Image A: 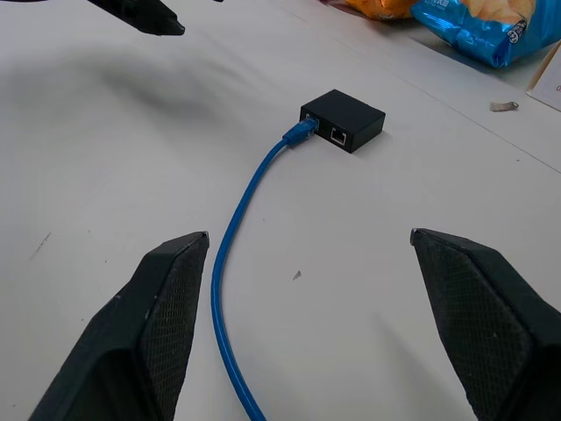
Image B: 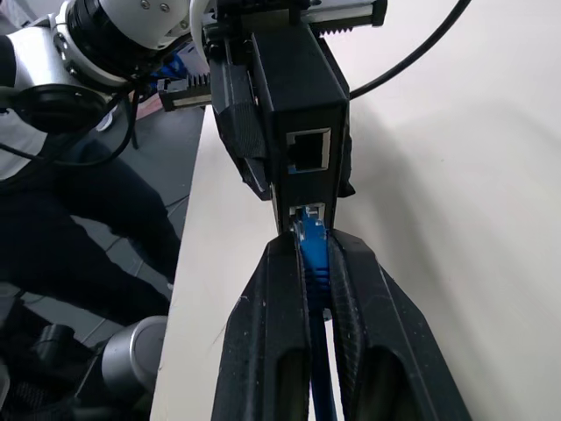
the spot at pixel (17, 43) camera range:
9.6 inches.
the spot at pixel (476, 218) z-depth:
7.6 inches.
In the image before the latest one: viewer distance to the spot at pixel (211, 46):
15.1 inches.
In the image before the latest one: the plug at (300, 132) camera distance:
10.4 inches.
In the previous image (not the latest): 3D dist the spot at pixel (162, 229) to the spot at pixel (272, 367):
4.1 inches.
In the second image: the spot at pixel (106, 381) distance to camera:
14.8 inches.
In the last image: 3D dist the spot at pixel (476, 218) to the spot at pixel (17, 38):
13.0 inches.
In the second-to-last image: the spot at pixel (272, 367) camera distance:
5.8 inches.
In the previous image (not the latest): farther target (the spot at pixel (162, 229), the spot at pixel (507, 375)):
The spot at pixel (162, 229).
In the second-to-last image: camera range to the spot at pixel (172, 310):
2.8 inches.
